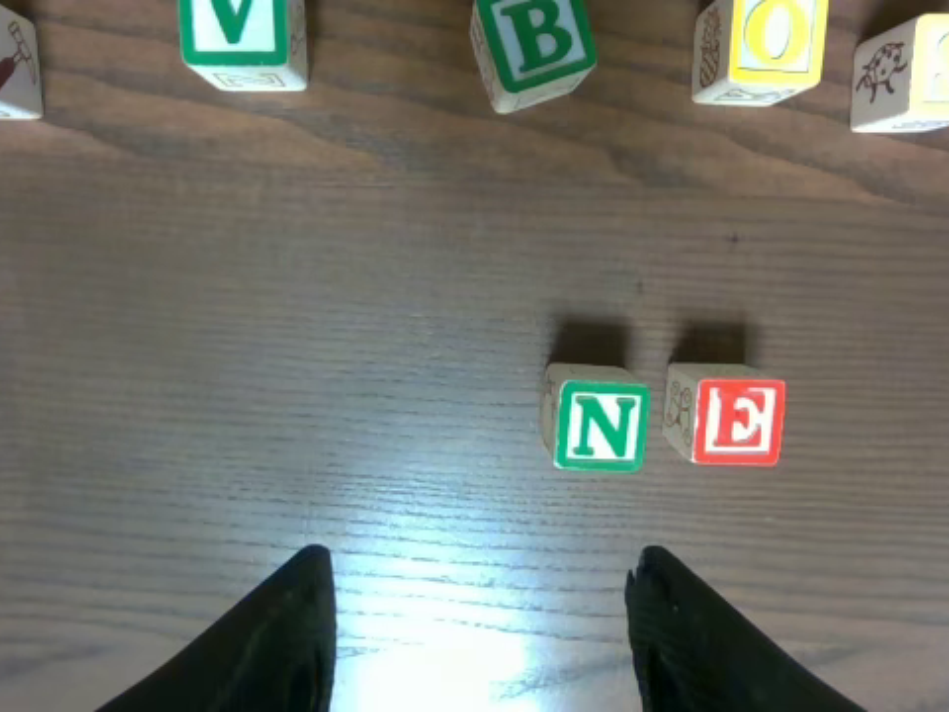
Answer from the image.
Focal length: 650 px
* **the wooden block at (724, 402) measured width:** 3.8 cm
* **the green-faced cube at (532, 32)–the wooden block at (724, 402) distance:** 13.1 cm
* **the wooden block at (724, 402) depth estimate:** 21.2 cm
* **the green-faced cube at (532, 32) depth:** 18.8 cm
